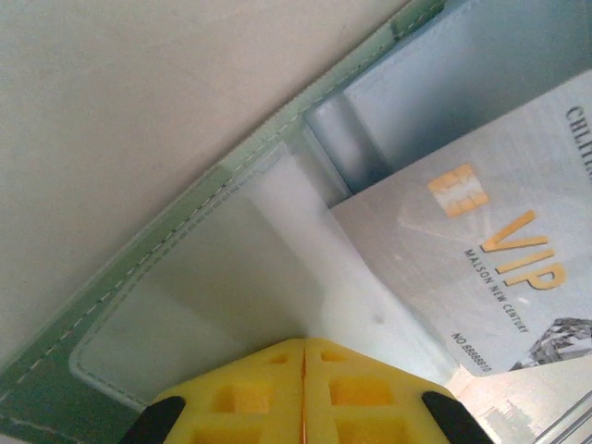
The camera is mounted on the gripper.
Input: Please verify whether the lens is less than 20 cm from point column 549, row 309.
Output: Yep.
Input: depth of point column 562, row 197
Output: About 7.3 cm.
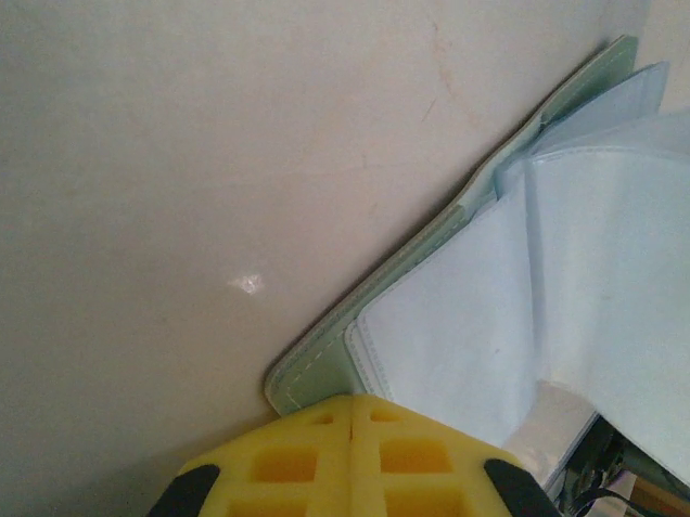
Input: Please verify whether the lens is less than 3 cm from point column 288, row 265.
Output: Nope.
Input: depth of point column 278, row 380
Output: About 7.7 cm.
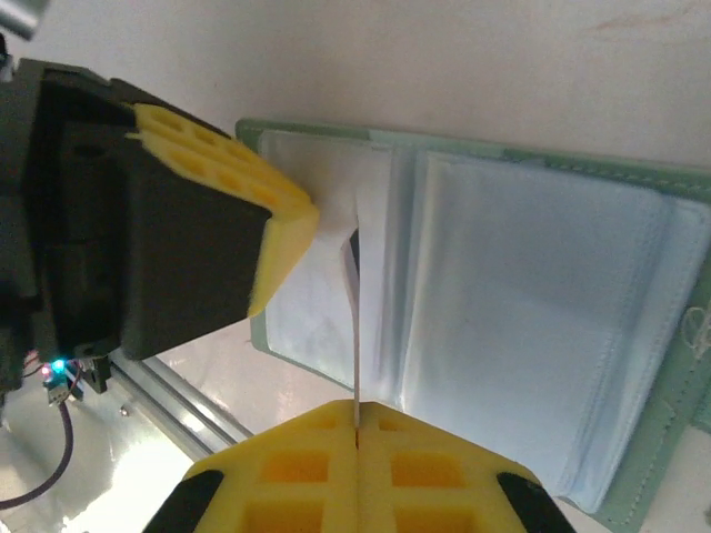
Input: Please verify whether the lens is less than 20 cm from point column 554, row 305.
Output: Yep.
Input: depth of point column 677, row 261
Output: About 10.2 cm.
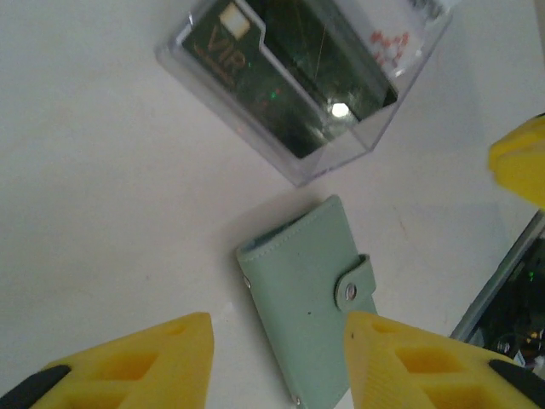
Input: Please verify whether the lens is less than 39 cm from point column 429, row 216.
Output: Yep.
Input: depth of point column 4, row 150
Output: About 12.1 cm.
